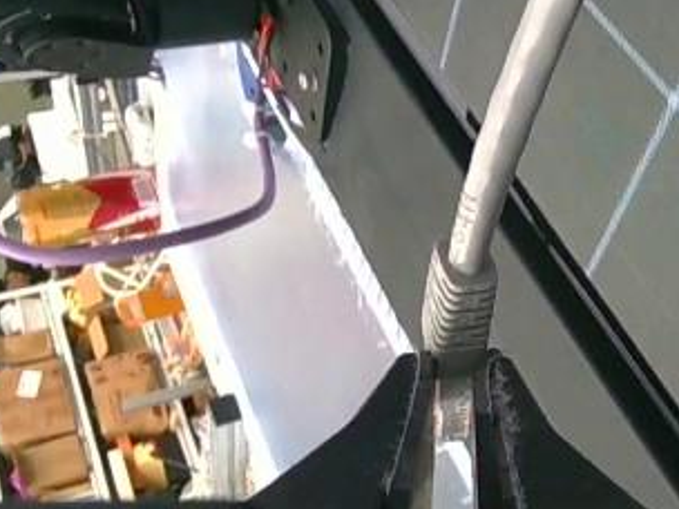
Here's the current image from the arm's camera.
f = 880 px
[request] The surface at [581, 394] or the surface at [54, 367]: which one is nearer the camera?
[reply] the surface at [581, 394]
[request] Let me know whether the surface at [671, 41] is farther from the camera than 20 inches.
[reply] no
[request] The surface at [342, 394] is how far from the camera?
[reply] roughly 20.8 inches
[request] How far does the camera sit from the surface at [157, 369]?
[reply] roughly 173.3 inches
